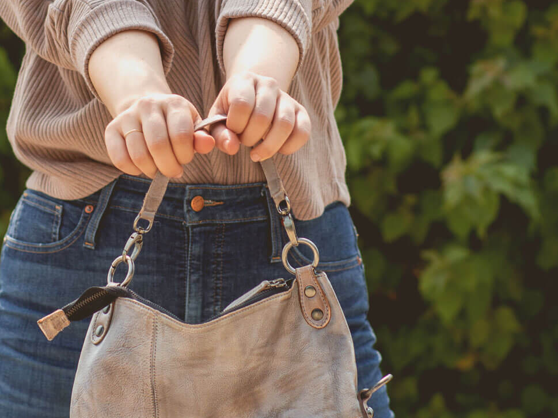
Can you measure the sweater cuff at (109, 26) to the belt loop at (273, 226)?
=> 0.9 ft
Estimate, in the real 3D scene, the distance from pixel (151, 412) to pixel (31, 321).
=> 0.8 ft
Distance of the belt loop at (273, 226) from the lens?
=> 4.3 ft
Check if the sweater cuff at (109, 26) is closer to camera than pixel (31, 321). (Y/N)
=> Y
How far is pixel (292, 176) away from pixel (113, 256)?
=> 0.7 ft
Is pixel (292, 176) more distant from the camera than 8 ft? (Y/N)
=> N
